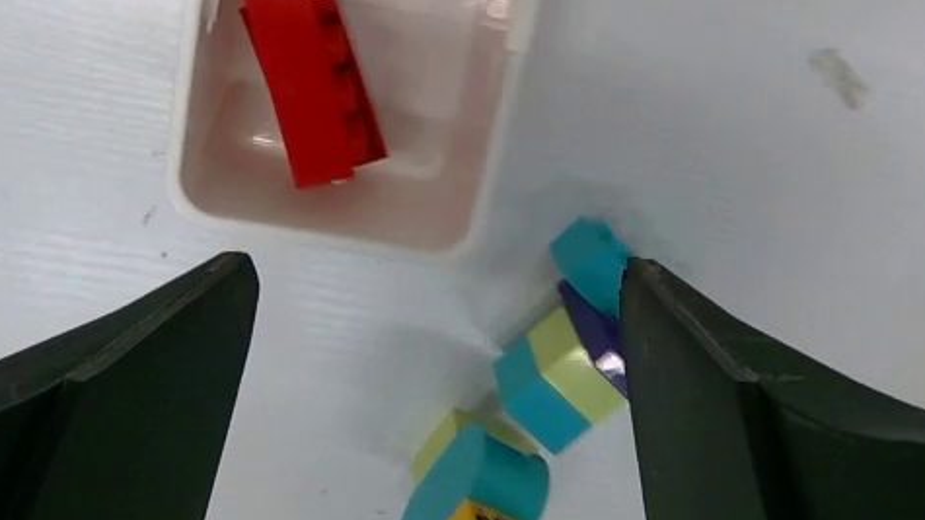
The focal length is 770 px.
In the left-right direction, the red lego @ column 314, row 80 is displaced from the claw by 0.037 meters to the left.
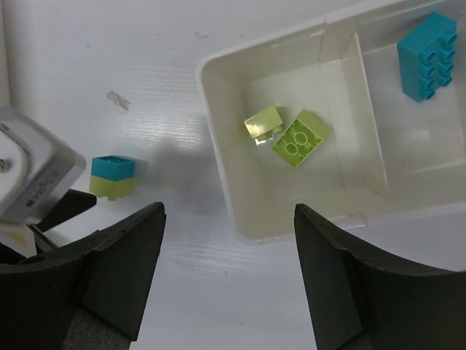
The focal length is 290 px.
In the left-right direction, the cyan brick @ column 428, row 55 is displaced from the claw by 0.137 meters to the right.
